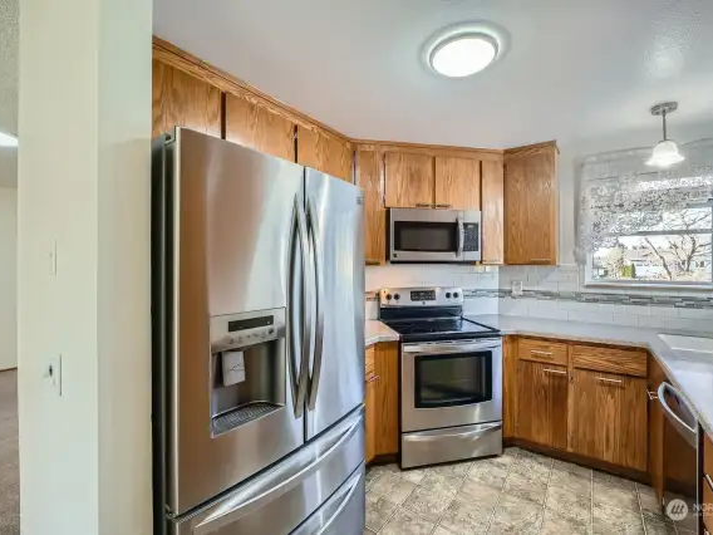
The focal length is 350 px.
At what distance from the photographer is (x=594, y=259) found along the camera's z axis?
2638 mm

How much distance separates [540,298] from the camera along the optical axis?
9.26 feet

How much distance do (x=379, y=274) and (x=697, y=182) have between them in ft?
7.33

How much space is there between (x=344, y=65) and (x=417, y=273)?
1.73m

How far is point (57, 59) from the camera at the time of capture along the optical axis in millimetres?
1043

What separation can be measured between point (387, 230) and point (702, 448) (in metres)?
1.93

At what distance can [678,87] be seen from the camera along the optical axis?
169cm

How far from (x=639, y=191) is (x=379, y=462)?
2652 mm

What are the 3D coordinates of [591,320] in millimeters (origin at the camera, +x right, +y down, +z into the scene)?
(1824, 413, 2597)

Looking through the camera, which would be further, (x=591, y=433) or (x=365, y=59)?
(x=591, y=433)

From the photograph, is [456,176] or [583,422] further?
[456,176]

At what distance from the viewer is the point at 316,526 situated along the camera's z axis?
1332 mm

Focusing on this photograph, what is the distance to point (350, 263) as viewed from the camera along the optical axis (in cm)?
154

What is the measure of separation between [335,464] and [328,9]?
1730 millimetres

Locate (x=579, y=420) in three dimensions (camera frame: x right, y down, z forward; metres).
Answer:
(1.44, 0.99, 2.17)

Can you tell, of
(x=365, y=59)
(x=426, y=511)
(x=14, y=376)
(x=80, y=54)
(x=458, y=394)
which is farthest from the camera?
(x=14, y=376)

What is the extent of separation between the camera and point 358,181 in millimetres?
2523

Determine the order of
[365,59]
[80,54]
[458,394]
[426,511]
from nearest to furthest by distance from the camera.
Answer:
[80,54] → [365,59] → [426,511] → [458,394]

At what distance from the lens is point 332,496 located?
1.42m

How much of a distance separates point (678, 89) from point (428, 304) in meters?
1.94

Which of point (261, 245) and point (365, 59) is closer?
point (261, 245)

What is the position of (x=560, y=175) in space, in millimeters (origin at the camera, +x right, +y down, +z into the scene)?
(1637, -737, 2699)

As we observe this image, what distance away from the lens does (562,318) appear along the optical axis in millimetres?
2715
